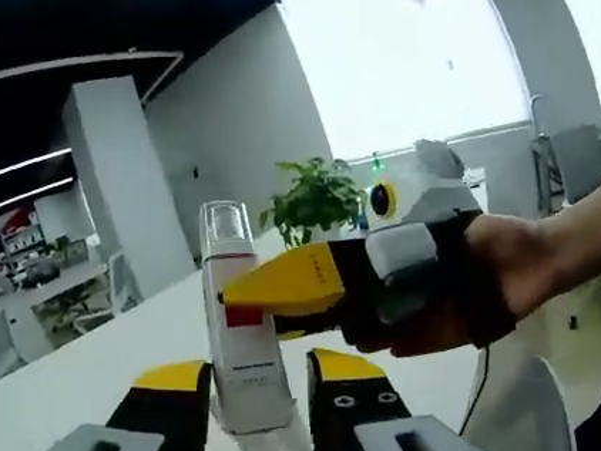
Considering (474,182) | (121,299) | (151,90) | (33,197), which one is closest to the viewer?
(474,182)

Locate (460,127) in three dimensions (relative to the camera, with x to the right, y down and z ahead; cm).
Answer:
(127.5, -73.0, 201.9)

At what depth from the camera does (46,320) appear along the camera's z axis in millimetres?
2767

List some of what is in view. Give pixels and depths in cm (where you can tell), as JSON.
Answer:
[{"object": "long white table", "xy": [91, 373], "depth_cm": 62.4}, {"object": "tall white bottle", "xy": [239, 330], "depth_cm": 11.5}, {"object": "potted plant", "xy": [311, 199], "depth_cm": 102.0}, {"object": "white chair", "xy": [527, 423]}]

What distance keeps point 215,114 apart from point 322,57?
1.428 meters

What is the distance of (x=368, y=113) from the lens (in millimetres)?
2374

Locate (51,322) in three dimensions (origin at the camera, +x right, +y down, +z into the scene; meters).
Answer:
(-3.206, 1.353, 2.829)

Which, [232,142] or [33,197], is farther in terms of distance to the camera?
[33,197]

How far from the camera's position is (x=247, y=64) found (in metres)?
2.732

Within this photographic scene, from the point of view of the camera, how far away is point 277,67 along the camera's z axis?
2.583m

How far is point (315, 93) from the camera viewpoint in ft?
8.283

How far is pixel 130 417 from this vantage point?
59 millimetres

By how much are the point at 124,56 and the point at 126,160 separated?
111.5 centimetres

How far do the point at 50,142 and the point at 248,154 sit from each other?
3.524 meters

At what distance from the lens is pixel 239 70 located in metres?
2.798

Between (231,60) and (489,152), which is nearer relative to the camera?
(489,152)

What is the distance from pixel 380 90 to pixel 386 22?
59.3 centimetres

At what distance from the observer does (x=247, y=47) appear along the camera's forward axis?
8.715 feet
